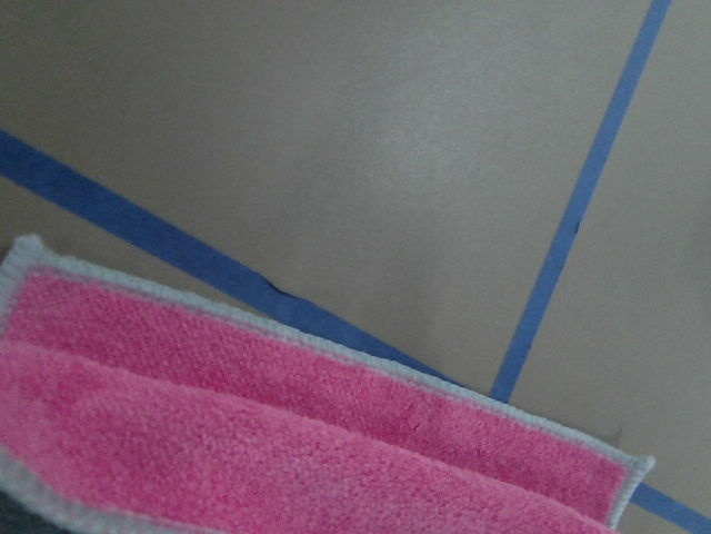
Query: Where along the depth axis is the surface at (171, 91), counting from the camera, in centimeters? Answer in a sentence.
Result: The distance between the lens and the surface at (171, 91) is 14.7cm.
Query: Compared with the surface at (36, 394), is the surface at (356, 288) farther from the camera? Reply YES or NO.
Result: YES
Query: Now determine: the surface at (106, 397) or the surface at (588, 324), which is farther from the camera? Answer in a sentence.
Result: From the camera's viewpoint, the farther of the surface at (106, 397) and the surface at (588, 324) is the surface at (588, 324).
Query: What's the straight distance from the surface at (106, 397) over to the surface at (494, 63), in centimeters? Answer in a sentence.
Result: A straight line from the surface at (106, 397) to the surface at (494, 63) would be 17.2cm long.
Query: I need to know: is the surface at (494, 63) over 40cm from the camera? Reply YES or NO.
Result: NO
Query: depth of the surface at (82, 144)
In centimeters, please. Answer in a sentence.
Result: The range from the camera to the surface at (82, 144) is 13.8cm.
